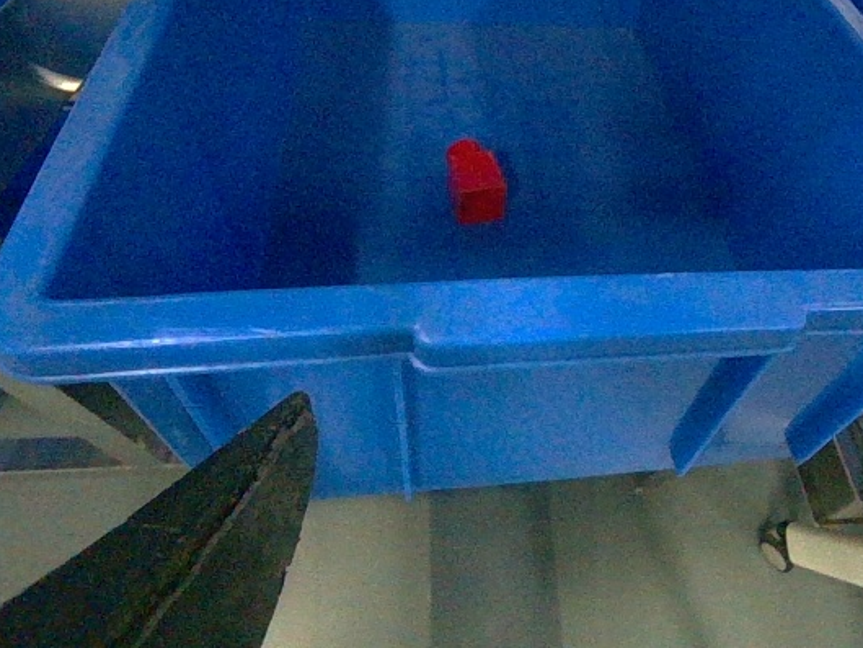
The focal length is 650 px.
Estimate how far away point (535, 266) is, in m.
0.434
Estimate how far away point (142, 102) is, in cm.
24.8
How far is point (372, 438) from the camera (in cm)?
25.3
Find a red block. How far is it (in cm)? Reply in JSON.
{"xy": [477, 178], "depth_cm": 42.9}
